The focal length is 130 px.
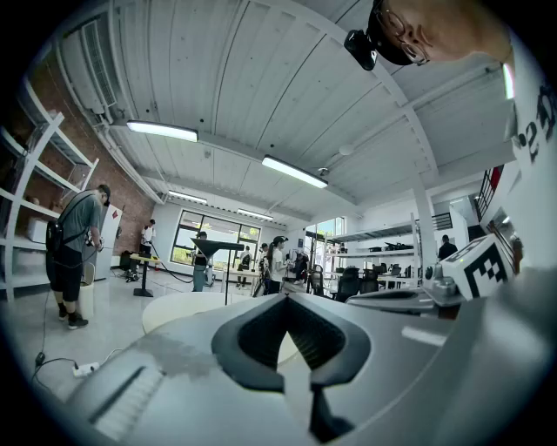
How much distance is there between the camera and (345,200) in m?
2.54

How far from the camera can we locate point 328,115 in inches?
45.52

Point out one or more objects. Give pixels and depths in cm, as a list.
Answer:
- distant lamp (217, 247): 61.9 cm

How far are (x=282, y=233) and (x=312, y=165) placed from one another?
355.9 centimetres

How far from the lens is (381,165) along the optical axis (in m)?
1.67

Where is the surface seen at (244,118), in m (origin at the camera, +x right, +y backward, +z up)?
(-0.433, -1.304, 1.296)

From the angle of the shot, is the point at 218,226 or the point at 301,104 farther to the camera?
the point at 218,226

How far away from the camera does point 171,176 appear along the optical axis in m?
2.62

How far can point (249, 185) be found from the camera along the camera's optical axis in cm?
283.2

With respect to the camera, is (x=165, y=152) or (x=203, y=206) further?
(x=203, y=206)

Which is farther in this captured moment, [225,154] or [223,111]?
[225,154]

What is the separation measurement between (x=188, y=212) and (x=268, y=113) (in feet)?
14.60

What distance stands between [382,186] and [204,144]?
3.10 meters

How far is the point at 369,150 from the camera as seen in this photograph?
146.2cm

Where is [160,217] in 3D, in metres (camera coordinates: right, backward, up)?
(-4.163, -3.616, 0.265)

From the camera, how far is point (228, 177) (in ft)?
8.58

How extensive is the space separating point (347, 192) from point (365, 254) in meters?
1.32

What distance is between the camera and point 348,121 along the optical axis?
116.9cm
